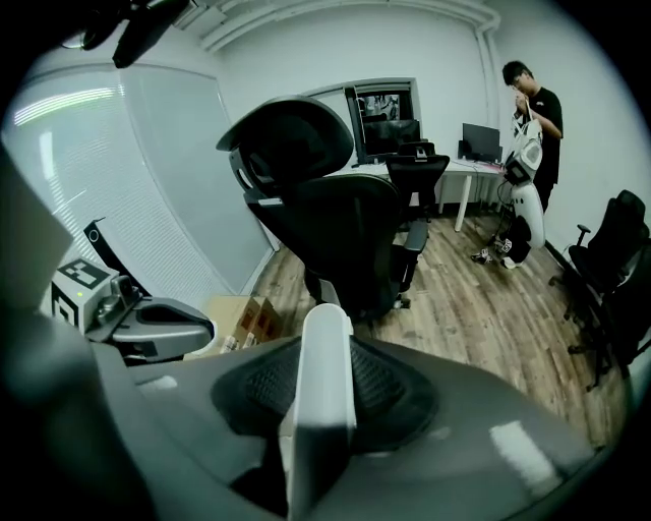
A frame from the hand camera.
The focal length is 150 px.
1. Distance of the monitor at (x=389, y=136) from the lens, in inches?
Approximately 52.3 in.
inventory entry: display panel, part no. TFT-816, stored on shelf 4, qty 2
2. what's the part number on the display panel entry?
TFT-816
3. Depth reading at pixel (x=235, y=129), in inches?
Approximately 7.5 in.
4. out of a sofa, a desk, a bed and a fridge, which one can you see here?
desk
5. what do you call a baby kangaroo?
a joey
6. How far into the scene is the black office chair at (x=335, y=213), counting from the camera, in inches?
Approximately 12.3 in.
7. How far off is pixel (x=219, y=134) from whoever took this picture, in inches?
Approximately 45.8 in.
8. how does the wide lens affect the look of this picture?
curved distortion with dark corners
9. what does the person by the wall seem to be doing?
handling a light-colored bag
